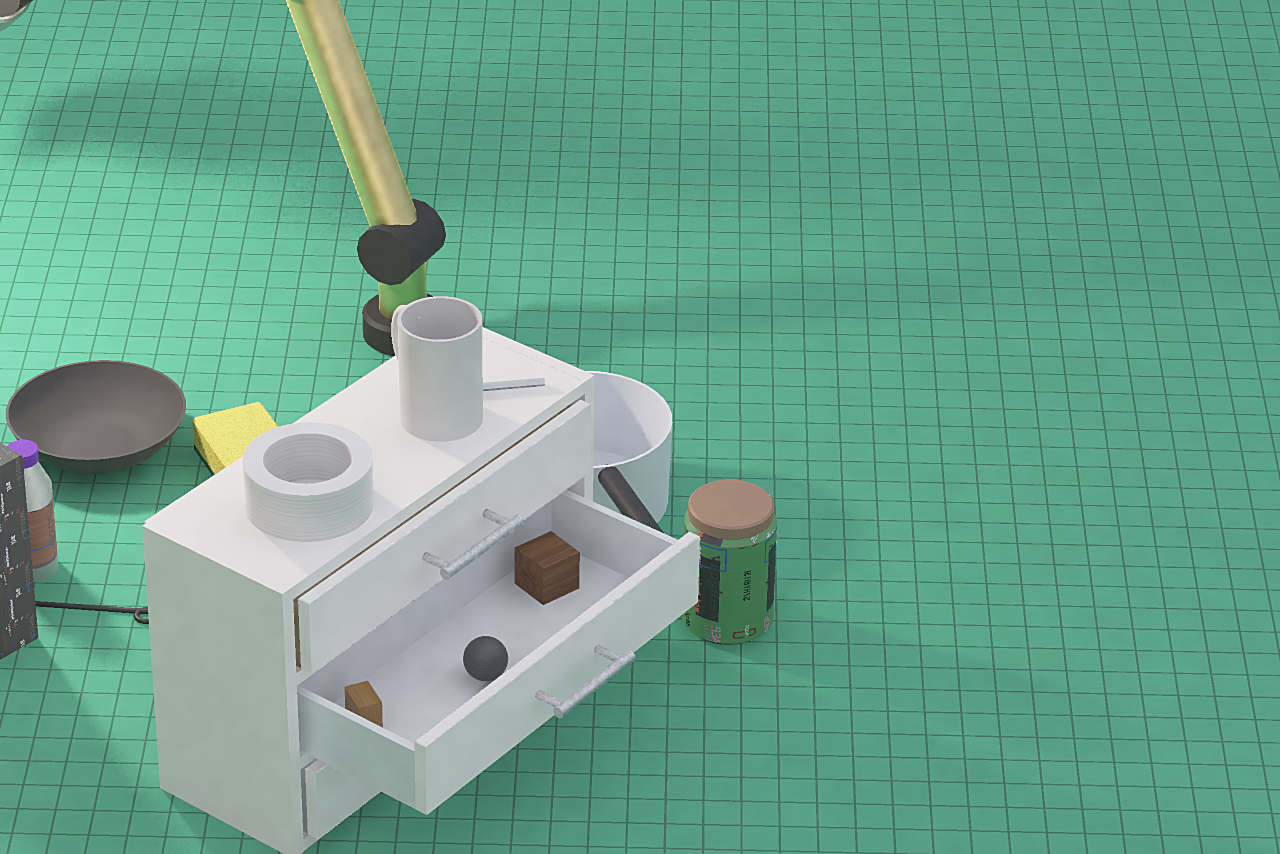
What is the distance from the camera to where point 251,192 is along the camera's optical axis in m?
4.413

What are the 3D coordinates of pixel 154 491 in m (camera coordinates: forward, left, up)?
(3.933, 0.478, -0.064)

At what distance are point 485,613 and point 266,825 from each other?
0.284m

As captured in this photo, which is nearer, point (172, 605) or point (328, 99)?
point (172, 605)

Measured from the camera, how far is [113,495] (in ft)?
12.882

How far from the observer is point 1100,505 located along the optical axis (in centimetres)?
393.6

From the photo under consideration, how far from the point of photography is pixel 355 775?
11.158 feet

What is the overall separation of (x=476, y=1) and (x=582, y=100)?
272 mm

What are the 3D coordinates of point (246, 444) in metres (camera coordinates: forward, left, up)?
(3.936, 0.388, -0.017)

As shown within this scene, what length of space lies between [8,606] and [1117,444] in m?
1.127

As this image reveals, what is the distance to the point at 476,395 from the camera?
11.482 feet

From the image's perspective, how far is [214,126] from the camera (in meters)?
4.534

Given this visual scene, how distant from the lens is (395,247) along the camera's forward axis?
13.348 feet

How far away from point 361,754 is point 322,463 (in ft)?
0.840

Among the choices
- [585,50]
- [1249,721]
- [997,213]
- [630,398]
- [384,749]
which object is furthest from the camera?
[585,50]

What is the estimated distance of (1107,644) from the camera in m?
3.747

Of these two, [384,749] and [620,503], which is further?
[620,503]

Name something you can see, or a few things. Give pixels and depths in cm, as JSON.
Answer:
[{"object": "mug", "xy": [439, 367], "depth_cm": 346.1}, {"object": "ball", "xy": [485, 658], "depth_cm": 348.7}]
